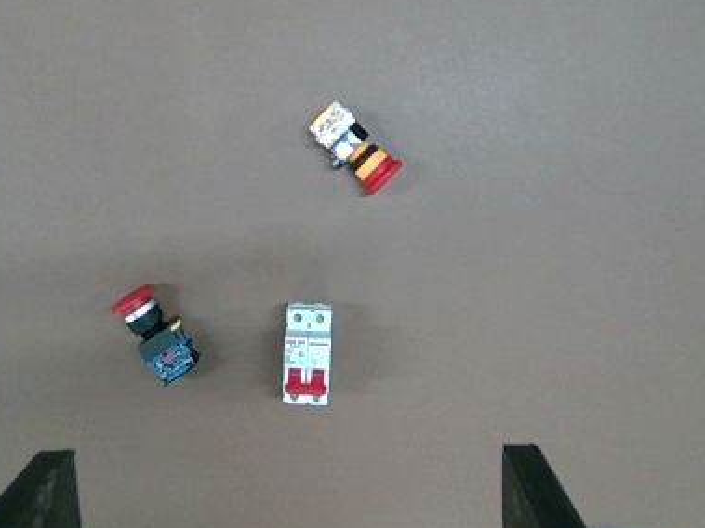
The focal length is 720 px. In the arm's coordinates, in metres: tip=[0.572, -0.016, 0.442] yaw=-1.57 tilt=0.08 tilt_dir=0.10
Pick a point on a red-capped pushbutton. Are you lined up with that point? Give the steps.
Red-capped pushbutton: pixel (140, 296)
Where the gripper would land: (323, 250)
Error right in the image ≈ -0.148 m
Error up in the image ≈ -0.033 m
Image right, in the arm's axes = (cos(yaw), sin(yaw)) = (cos(-1.57), sin(-1.57)) = (0.001, -1.000)
Image up, in the arm's axes = (-sin(yaw), cos(yaw)) = (1.000, 0.001)
Move = error right × image right + error up × image up = -0.148 × (0.001, -1.000) + (-0.033) × (1.000, 0.001) = (-0.033, 0.148) m
Goal = tip + move = (0.572, -0.016) + (-0.033, 0.148) = (0.539, 0.132) m
Distance to move = √((-0.033)² + 0.148²) = 0.152 m
Lined up (within 0.02 m)? 0.152 ≥ 0.02, so no
